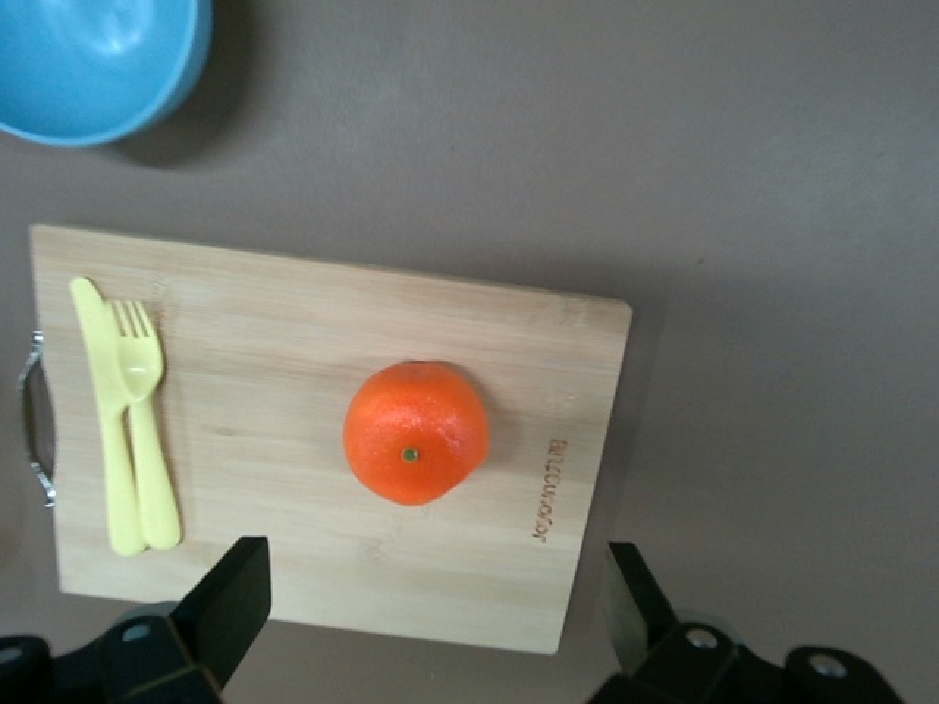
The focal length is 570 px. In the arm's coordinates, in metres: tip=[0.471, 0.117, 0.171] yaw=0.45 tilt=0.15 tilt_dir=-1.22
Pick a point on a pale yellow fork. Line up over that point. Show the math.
Pale yellow fork: pixel (138, 343)
Where the gripper would land: (456, 427)
Offset right in the picture ≈ -0.180 m
Offset up in the picture ≈ 0.036 m
Picture right, in the arm's axes = (cos(yaw), sin(yaw)) = (cos(0.45), sin(0.45)) = (0.900, 0.435)
Picture up, in the arm's axes = (-sin(yaw), cos(yaw)) = (-0.435, 0.900)
Move = offset right × picture right + offset up × picture up = -0.180 × (0.900, 0.435) + 0.036 × (-0.435, 0.900) = (-0.178, -0.046) m
Target = tip + move = (0.471, 0.117) + (-0.178, -0.046) = (0.293, 0.071) m
Length of the move = √((-0.178)² + (-0.046)²) = 0.184 m
Already lined up (within 0.02 m)? 0.184 ≥ 0.02, so no
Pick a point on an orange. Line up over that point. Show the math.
Orange: pixel (415, 433)
Where the gripper would land: (456, 427)
Offset right in the picture ≈ -0.020 m
Offset up in the picture ≈ -0.002 m
Picture right, in the arm's axes = (cos(yaw), sin(yaw)) = (cos(0.45), sin(0.45)) = (0.900, 0.435)
Picture up, in the arm's axes = (-sin(yaw), cos(yaw)) = (-0.435, 0.900)
Move = offset right × picture right + offset up × picture up = -0.020 × (0.900, 0.435) + (-0.002) × (-0.435, 0.900) = (-0.017, -0.010) m
Target = tip + move = (0.471, 0.117) + (-0.017, -0.010) = (0.454, 0.107) m
Length of the move = √((-0.017)² + (-0.010)²) = 0.01972 m
Already lined up (within 0.02 m)? 0.01972 < 0.02, so yes
